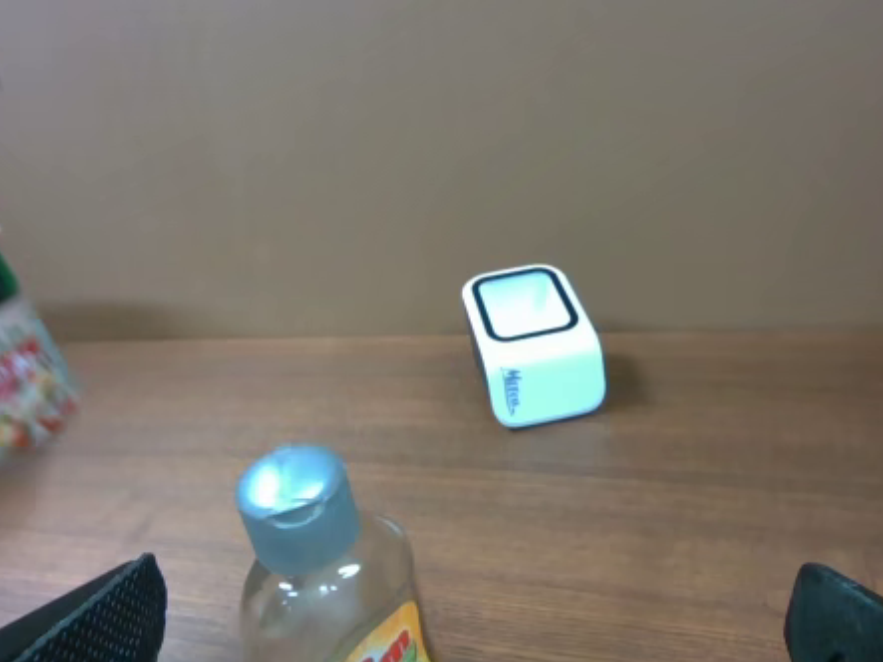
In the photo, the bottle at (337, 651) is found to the left of the gripper.
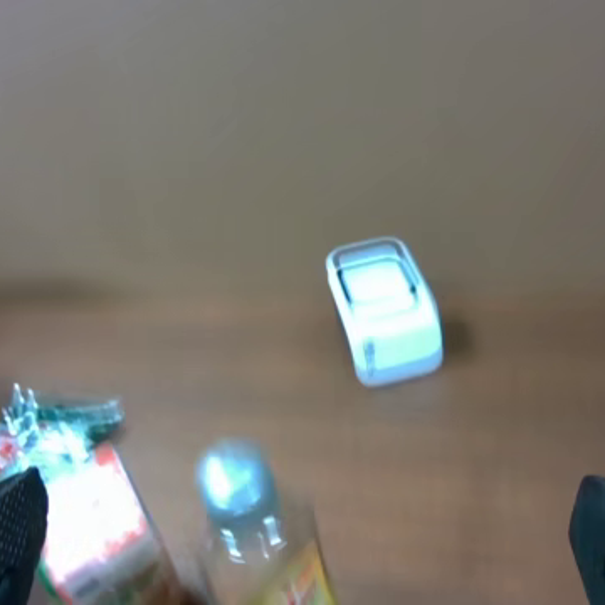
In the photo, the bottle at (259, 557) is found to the left of the gripper.
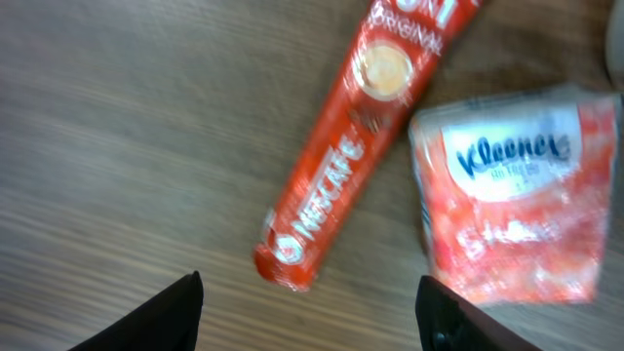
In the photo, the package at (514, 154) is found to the right of the gripper.
